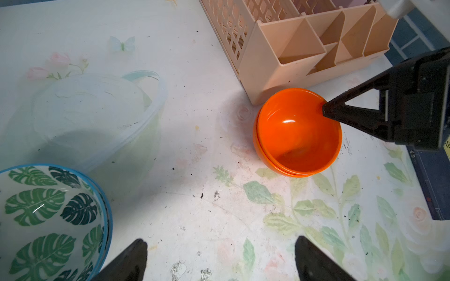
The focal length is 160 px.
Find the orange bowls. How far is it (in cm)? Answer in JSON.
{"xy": [297, 136], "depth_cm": 25.0}
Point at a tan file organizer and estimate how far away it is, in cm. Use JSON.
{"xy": [292, 48], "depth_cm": 24.2}
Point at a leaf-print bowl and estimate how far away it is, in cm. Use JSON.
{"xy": [48, 219], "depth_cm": 17.3}
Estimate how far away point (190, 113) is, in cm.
25.9
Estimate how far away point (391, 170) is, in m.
0.312
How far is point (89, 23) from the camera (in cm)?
26.8
